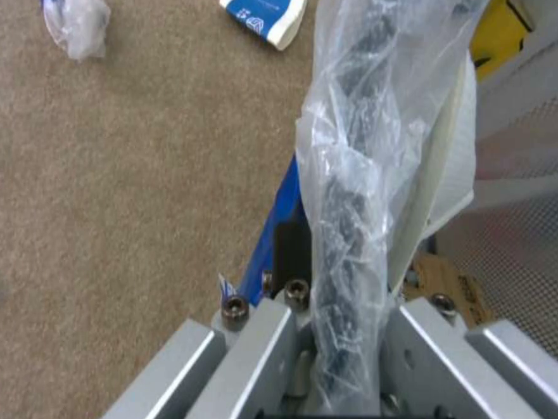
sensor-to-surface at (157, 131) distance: 42 cm
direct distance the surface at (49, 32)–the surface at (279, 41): 34 cm
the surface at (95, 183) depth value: 40 cm
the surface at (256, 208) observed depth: 40 cm
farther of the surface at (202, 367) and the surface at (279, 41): the surface at (279, 41)
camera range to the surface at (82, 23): 40 cm
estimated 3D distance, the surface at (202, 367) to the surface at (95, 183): 39 cm
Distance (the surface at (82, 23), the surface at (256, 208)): 29 cm
